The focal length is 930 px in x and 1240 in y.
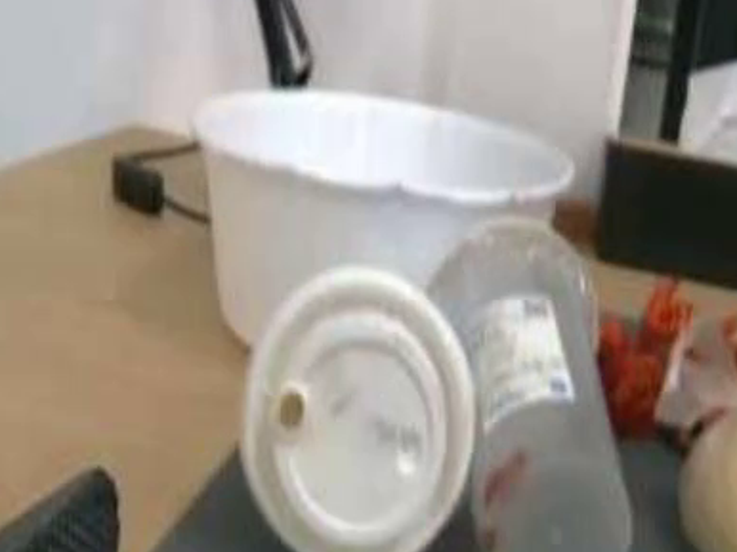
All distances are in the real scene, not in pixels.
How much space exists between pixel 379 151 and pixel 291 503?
0.33 meters

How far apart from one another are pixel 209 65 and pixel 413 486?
0.66 metres

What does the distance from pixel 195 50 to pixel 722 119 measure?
0.49m

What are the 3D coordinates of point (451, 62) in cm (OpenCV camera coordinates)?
(7.4, -13.8, 82.6)

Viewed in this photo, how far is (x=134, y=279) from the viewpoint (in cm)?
59.5

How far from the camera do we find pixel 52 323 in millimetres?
521

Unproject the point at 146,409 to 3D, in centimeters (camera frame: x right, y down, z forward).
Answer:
(-10.4, 4.8, 44.3)

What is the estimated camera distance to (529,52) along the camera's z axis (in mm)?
814

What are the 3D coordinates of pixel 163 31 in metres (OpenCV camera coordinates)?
(-0.197, -0.175, 0.935)

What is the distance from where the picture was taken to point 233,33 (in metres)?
0.92

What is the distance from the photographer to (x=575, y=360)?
35.7cm

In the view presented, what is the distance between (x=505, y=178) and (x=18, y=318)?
0.29 meters

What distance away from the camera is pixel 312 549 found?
33.0cm

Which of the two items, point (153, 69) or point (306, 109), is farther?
point (153, 69)

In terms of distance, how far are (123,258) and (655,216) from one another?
1.327 feet

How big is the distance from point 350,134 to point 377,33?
264mm

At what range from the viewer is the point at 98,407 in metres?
0.44

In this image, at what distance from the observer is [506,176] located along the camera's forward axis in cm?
59.2

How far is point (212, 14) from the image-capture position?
919 millimetres
